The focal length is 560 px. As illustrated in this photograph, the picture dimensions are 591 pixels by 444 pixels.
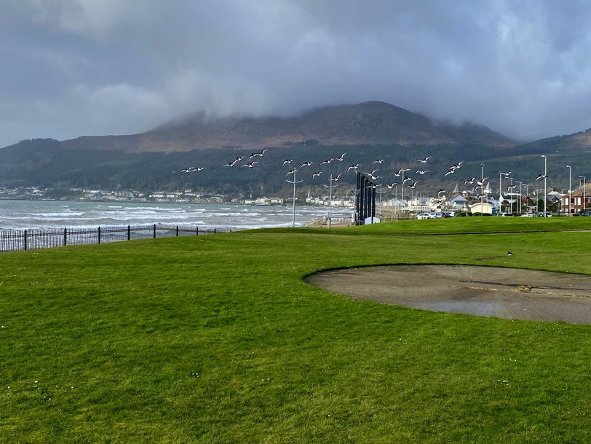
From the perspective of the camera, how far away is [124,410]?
6.96 m

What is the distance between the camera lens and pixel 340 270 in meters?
19.9

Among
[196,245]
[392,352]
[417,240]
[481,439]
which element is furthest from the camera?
[417,240]

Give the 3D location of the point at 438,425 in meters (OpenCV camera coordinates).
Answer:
(1.62, 2.28, 6.42)

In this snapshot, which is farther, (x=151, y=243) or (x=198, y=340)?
(x=151, y=243)

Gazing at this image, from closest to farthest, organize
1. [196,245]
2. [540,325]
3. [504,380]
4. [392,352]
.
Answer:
1. [504,380]
2. [392,352]
3. [540,325]
4. [196,245]

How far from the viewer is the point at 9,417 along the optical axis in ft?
22.4

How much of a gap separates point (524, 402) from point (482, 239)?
34514 mm

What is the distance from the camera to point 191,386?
7744 mm

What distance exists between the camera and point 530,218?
6736cm

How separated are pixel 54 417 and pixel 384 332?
19.4 ft

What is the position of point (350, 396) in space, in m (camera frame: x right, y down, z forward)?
(0.71, 2.22, 7.30)

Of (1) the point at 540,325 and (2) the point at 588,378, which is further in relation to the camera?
(1) the point at 540,325

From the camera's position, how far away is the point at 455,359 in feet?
28.9

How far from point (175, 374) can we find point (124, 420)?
1.53 meters

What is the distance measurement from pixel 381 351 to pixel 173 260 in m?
13.0

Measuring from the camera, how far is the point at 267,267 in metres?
19.4

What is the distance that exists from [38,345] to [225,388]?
3.81 m

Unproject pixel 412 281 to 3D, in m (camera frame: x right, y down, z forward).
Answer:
(3.65, 1.86, 17.54)

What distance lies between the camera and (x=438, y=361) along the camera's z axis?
8717 mm

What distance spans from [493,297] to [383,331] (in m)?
5.57

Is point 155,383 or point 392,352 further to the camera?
point 392,352

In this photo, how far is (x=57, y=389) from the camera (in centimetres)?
766
